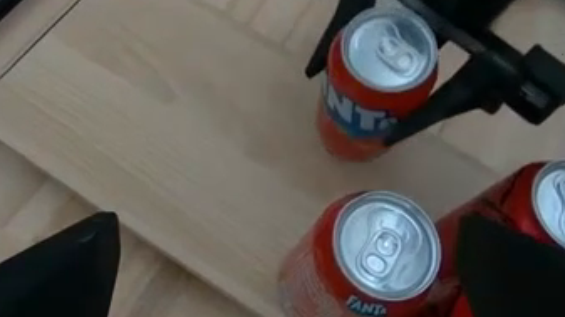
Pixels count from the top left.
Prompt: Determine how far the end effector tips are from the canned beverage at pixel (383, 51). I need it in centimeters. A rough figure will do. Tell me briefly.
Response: 23 centimetres, roughly.

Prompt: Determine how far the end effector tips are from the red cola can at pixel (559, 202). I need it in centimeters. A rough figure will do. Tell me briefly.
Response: 24 centimetres, roughly.

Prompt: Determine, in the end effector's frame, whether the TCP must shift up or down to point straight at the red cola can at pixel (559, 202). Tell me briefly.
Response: Go down.

